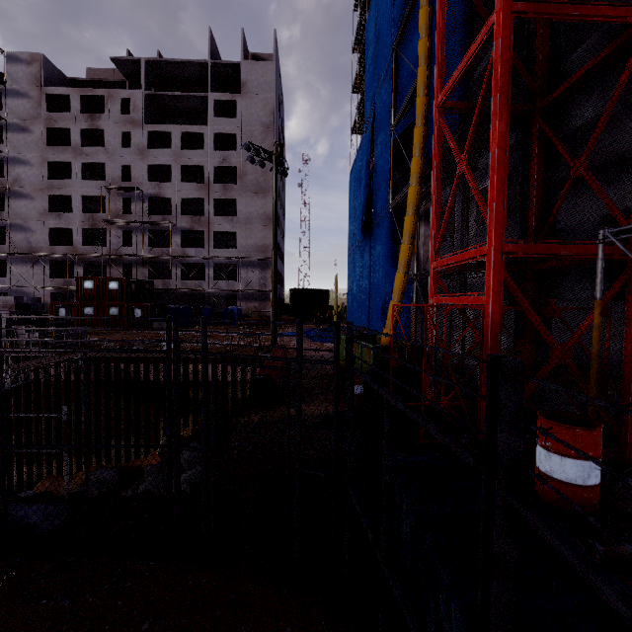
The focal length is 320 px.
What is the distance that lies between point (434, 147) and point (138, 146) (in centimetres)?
4285

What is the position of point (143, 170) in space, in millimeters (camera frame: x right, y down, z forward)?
(-21233, -17948, 38938)

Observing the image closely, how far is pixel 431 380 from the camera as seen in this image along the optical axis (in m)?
5.68

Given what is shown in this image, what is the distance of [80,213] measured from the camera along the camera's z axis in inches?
1532

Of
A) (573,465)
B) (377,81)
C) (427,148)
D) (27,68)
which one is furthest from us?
(27,68)

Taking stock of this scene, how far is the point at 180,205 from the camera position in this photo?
39281 millimetres

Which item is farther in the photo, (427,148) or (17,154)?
(17,154)

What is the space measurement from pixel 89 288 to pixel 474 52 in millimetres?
36209

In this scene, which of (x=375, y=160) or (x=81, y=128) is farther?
(x=81, y=128)

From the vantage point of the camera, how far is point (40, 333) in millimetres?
16812

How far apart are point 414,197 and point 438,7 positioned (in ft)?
15.4

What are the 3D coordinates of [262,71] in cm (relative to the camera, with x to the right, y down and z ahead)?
(-663, -3012, 3894)

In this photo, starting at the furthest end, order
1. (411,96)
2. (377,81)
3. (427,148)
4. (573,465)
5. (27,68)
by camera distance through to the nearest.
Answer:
(27,68) → (377,81) → (411,96) → (427,148) → (573,465)

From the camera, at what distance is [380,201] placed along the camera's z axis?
1836cm

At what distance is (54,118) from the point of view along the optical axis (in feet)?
126

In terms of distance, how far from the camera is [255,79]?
3894cm

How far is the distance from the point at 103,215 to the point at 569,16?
4602 cm

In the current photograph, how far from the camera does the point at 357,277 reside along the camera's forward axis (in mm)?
26062

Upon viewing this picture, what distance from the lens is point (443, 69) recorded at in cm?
783

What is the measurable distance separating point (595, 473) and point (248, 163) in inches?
1697

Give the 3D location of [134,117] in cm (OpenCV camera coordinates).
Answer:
(-2217, -2434, 3866)

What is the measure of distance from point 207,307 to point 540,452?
37064mm

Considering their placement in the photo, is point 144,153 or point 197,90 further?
point 197,90
